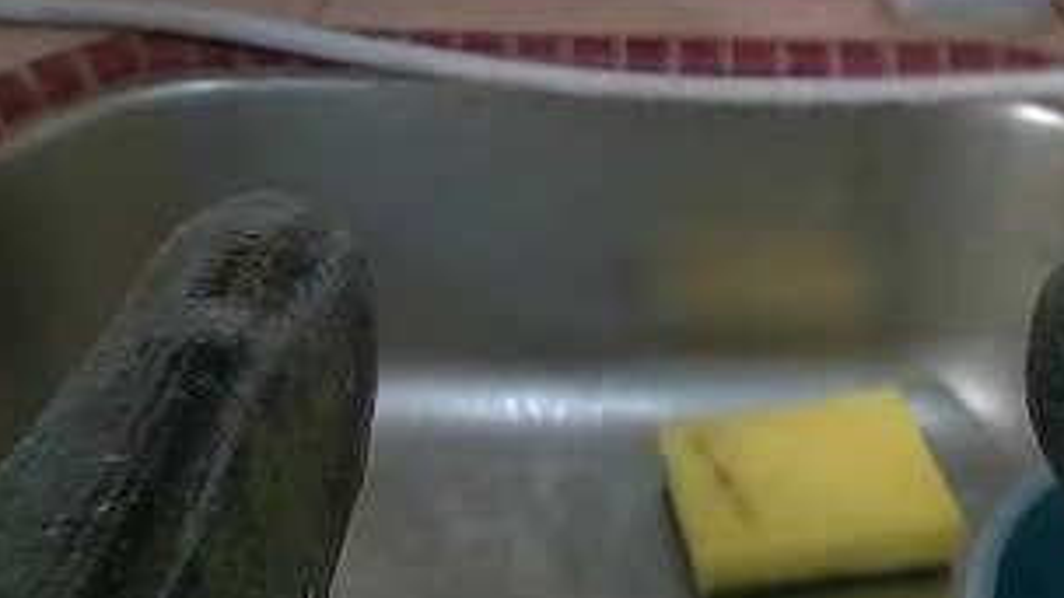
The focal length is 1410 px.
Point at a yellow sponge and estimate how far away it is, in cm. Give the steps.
Pixel: (810, 494)
Edges: (674, 517), (943, 472)
Span in pixels = sqrt((943 - 674)^2 + (517 - 472)^2) = 273 px
Actual span: about 9.8 cm
Distance = focal length * actual span / span in pixels = 1410 * 9.8 / 273 = 50.6 cm
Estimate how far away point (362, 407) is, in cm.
10.2
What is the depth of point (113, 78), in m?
0.48
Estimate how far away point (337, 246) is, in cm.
9.8
